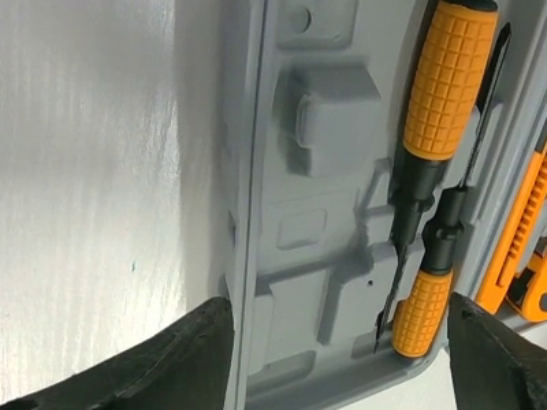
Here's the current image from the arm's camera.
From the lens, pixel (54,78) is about 14.5 cm away.
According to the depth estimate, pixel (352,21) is 17.2 cm from the camera.
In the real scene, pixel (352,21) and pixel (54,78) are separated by 8.9 cm, point to point.
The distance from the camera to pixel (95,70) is 14.8 cm.
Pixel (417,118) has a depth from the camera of 18.5 cm.
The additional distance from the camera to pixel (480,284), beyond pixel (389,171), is 5.6 cm.
